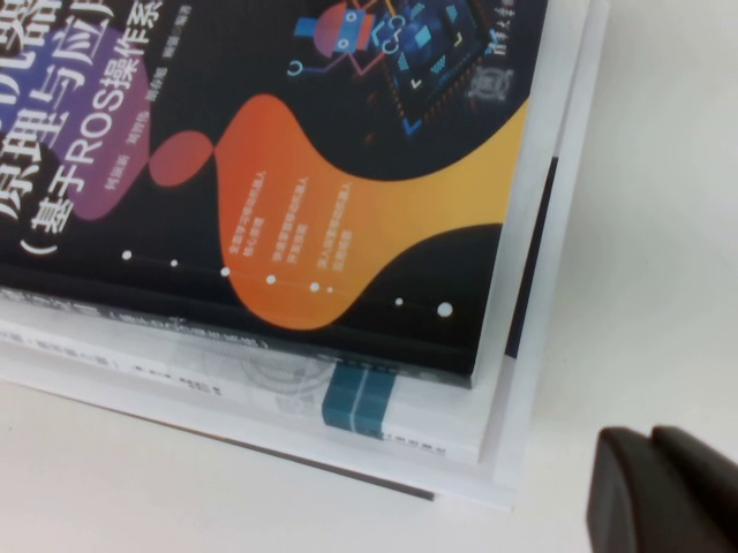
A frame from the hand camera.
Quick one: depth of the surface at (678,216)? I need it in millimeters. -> Approx. 318 millimeters.
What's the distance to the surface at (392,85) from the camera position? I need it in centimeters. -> Approx. 25.6 centimeters.
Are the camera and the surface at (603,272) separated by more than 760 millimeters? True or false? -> False.
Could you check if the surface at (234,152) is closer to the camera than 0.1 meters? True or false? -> False.
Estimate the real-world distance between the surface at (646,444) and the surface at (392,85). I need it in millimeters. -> Approx. 182 millimeters.
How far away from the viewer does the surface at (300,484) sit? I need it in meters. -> Approx. 0.301 meters.
